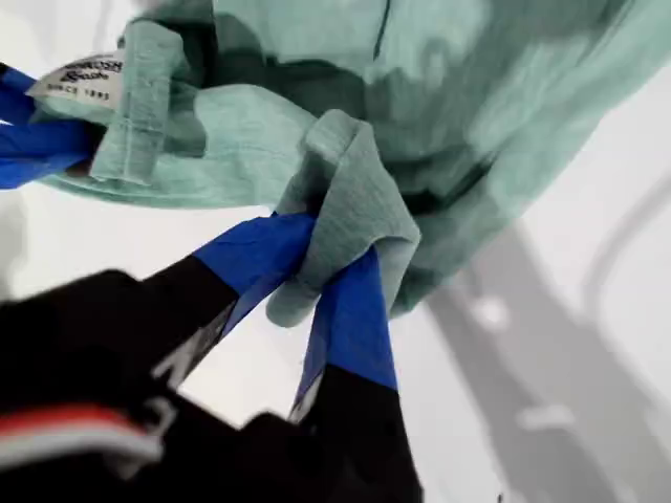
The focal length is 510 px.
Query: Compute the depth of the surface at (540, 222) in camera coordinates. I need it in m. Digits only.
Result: 0.188
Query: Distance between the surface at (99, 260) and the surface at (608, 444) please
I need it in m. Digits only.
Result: 0.313
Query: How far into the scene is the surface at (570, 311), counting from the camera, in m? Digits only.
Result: 0.191
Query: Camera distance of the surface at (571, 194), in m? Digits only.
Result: 0.180
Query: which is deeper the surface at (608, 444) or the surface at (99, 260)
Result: surface at (99, 260)
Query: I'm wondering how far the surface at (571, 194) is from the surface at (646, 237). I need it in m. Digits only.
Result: 0.027
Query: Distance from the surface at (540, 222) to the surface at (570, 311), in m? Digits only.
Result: 0.035
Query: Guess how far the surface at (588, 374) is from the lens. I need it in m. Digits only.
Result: 0.194
